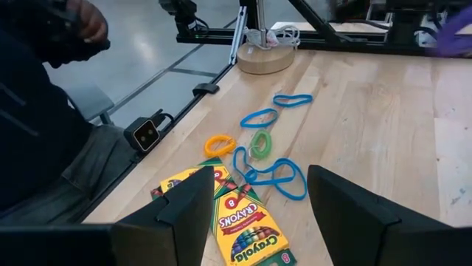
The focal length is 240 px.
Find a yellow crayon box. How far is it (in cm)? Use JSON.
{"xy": [251, 239], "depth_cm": 27.5}
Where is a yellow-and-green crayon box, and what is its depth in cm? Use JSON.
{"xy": [225, 185], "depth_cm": 33.7}
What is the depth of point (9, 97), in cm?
44.7
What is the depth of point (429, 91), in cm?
42.4
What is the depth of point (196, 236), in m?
0.077
